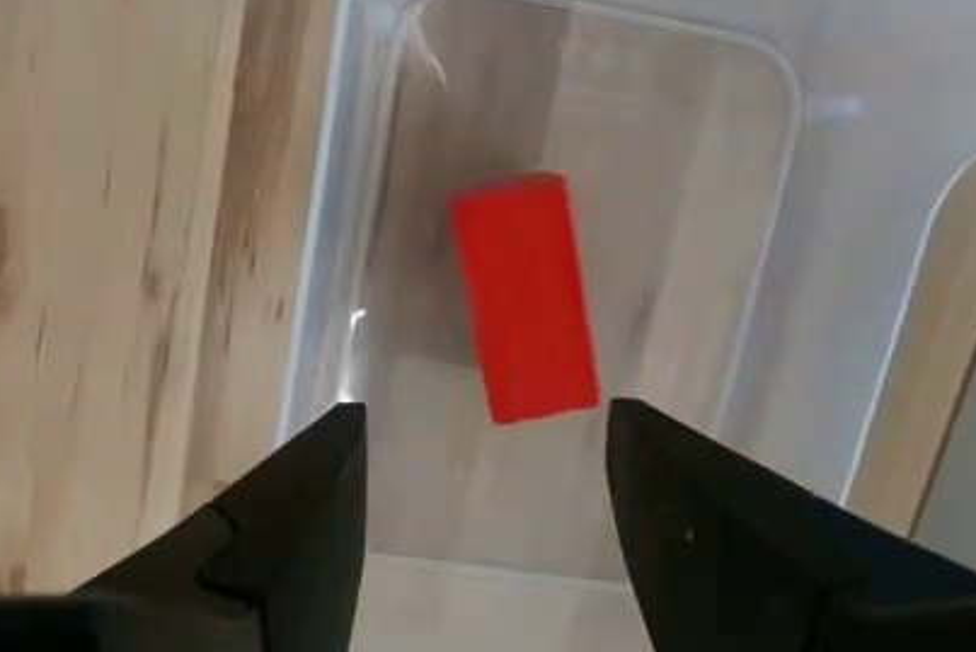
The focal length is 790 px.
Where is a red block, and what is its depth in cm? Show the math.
Position in the image: (512, 219)
Edge pixels: (506, 183), (549, 414)
Apparent span = √((549 − 506)² + (414 − 183)²) = 235 px
Physical span ≈ 6.1 cm
Distance from the camera = focal length × physical span / apparent span = 790 × 6.1 / 235 = 20.5 cm
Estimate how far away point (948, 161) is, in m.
0.231
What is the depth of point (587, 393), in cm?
20.3
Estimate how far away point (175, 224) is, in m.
0.221
